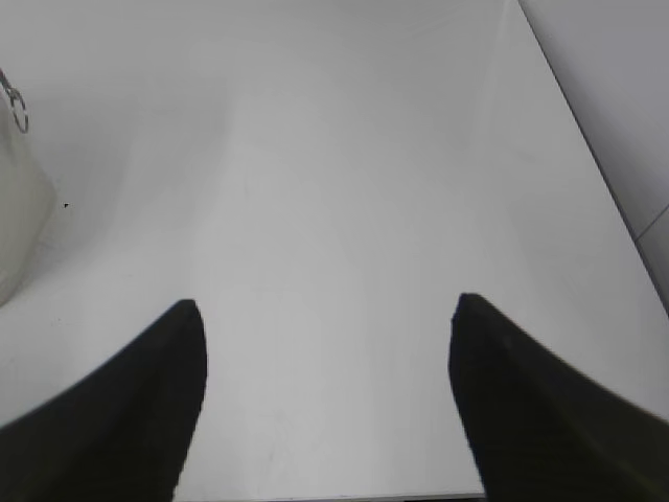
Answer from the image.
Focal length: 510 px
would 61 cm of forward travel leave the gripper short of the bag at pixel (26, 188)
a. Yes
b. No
b
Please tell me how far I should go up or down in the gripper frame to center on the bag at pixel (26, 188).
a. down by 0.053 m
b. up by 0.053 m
a
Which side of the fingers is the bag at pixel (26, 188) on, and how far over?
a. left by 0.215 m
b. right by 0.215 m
a
